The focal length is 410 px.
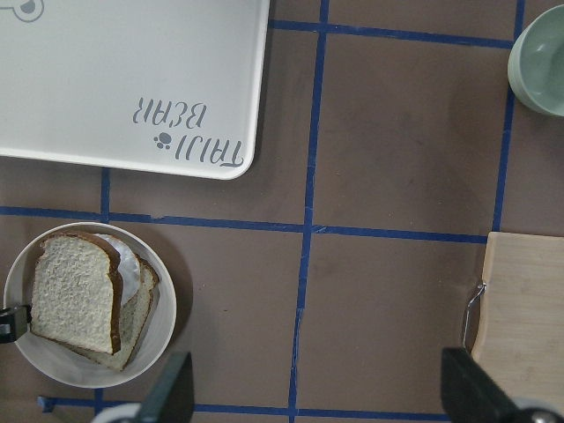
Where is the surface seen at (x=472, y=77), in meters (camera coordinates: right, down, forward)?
(0.223, -0.157, 0.489)

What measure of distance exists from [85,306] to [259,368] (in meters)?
0.222

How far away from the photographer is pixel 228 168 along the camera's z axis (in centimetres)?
48.6

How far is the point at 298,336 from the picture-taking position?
20.18 inches

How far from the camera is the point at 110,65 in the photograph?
1.543 ft

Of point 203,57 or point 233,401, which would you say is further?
point 233,401

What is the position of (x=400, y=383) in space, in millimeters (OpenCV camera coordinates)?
(146, 226, 525)

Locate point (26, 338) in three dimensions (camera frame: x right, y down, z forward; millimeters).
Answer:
(-310, 155, 482)

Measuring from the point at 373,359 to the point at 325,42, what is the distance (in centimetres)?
39.6

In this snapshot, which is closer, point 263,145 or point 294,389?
point 263,145

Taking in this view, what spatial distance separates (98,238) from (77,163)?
0.312 feet

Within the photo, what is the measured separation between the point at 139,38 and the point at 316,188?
269mm

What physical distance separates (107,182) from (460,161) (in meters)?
0.427

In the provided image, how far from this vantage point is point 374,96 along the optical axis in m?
0.487

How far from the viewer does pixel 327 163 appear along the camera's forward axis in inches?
19.39

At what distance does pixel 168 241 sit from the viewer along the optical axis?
0.495m

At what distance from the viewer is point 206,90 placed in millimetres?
477

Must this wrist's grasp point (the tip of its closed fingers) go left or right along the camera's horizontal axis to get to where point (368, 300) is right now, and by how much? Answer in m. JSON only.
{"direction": "right", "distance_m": 0.092}

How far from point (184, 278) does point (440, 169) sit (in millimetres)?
340

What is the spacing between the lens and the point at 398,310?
51.5 centimetres

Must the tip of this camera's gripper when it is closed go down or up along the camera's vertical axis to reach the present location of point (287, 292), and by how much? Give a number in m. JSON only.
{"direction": "down", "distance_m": 0.044}

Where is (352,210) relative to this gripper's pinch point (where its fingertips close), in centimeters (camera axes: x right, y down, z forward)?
(7.0, -5.8, 34.0)

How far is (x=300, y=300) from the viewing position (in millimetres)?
508

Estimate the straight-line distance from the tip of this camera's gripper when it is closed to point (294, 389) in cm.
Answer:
39.9

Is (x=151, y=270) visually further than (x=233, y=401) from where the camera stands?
No
